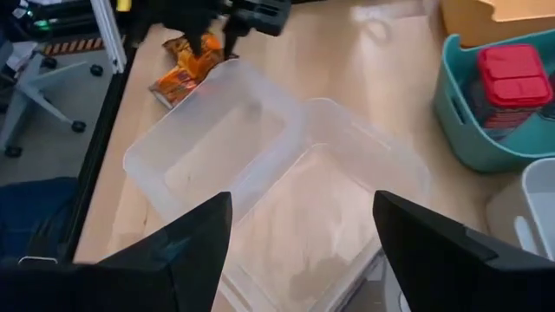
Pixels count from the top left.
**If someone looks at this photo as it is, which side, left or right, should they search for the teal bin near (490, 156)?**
Right.

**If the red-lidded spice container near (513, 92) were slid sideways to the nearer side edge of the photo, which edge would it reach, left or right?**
Right.

